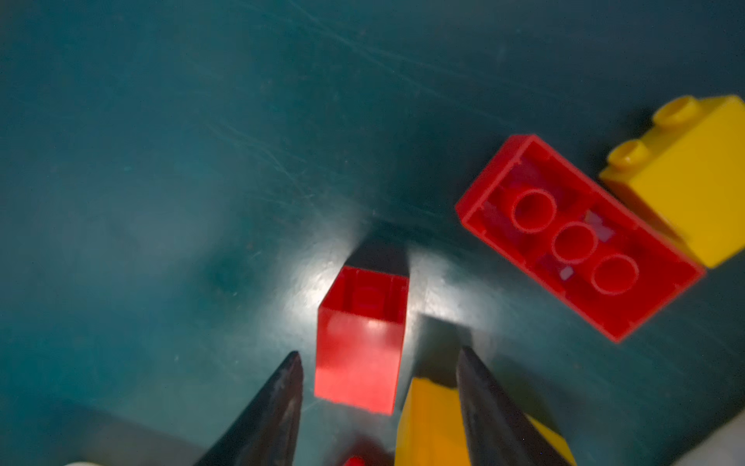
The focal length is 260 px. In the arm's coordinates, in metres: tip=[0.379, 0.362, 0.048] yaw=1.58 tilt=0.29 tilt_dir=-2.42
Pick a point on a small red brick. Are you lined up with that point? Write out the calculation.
Small red brick: pixel (361, 350)
Where the gripper would land: (371, 363)
Error right in the image ≈ -0.004 m
Error up in the image ≈ 0.006 m
Image right, in the arm's axes = (cos(yaw), sin(yaw)) = (cos(1.58), sin(1.58)) = (-0.009, 1.000)
Image up, in the arm's axes = (-sin(yaw), cos(yaw)) = (-1.000, -0.009)
Move = error right × image right + error up × image up = -0.004 × (-0.009, 1.000) + 0.006 × (-1.000, -0.009) = (-0.006, -0.004) m
Goal = tip + move = (0.379, 0.362) + (-0.006, -0.004) = (0.373, 0.358) m
Distance to move = √((-0.006)² + (-0.004)²) = 0.007 m
Lined up (within 0.02 m)? 0.007 < 0.02, so yes
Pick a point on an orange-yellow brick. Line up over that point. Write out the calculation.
Orange-yellow brick: pixel (427, 419)
Where the gripper would land: (371, 363)
Error right in the image ≈ 0.021 m
Error up in the image ≈ -0.030 m
Image right, in the arm's axes = (cos(yaw), sin(yaw)) = (cos(1.58), sin(1.58)) = (-0.009, 1.000)
Image up, in the arm's axes = (-sin(yaw), cos(yaw)) = (-1.000, -0.009)
Move = error right × image right + error up × image up = 0.021 × (-0.009, 1.000) + (-0.030) × (-1.000, -0.009) = (0.030, 0.021) m
Goal = tip + move = (0.379, 0.362) + (0.030, 0.021) = (0.409, 0.383) m
Distance to move = √(0.030² + 0.021²) = 0.037 m
Lined up to begin with (within 0.02 m)? 0.037 ≥ 0.02, so no
